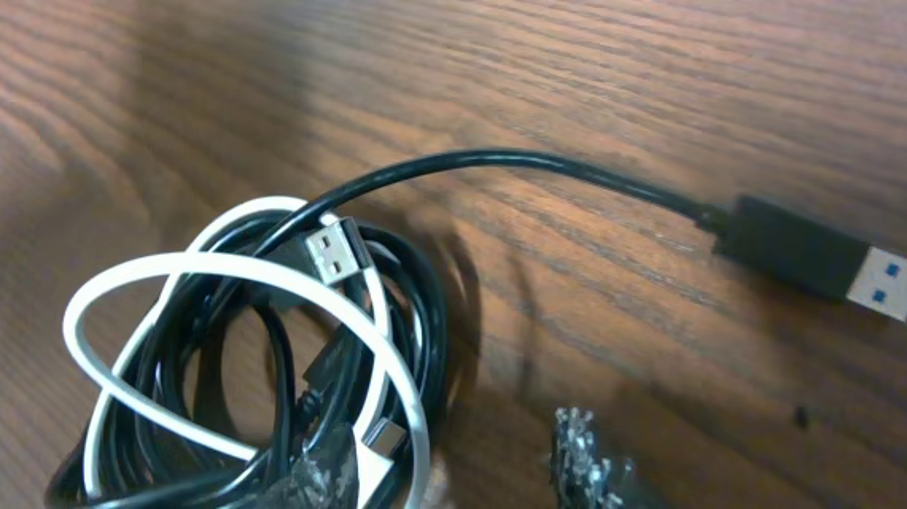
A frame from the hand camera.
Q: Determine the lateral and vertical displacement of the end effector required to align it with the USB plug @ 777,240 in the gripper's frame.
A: 0.077 metres to the right, 0.031 metres up
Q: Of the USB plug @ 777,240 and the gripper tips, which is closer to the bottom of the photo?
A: the gripper tips
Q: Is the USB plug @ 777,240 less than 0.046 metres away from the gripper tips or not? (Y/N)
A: N
